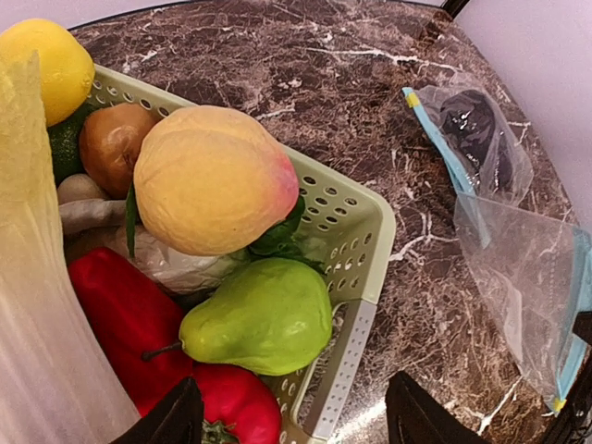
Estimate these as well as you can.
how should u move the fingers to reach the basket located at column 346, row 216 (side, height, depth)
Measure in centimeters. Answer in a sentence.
3.6 cm right, 0.4 cm up and 13.5 cm forward to get there.
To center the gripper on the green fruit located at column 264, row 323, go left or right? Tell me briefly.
Left for the green fruit located at column 264, row 323.
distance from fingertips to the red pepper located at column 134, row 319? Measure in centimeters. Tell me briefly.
Looks like 8.2 cm.
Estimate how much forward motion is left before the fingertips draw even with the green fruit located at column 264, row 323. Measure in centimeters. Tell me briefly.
Around 5.0 cm forward.
